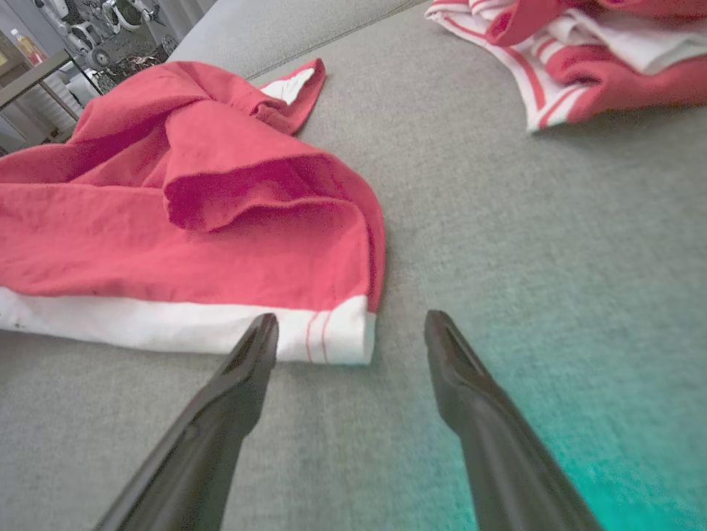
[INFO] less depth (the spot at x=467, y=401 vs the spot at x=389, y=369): the spot at x=467, y=401
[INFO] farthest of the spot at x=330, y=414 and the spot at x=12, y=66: the spot at x=12, y=66
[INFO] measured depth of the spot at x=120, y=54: 2.756 m
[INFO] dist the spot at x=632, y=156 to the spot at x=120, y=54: 3.570 m
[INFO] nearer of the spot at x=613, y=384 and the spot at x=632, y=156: the spot at x=613, y=384
